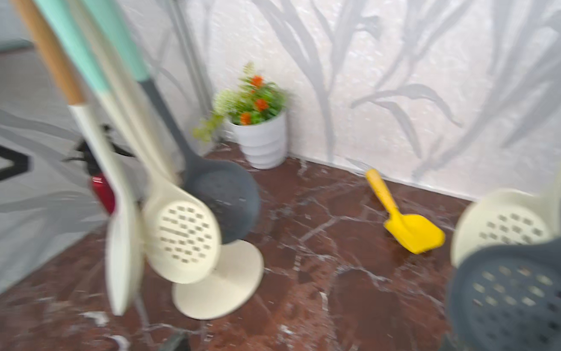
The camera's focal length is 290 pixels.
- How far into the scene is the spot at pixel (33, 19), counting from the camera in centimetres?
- Depth: 24.4cm.
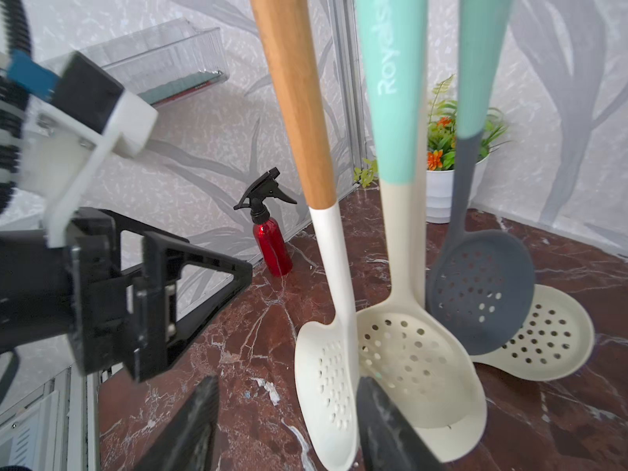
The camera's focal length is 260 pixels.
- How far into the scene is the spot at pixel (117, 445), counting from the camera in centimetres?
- Depth: 34.4cm.
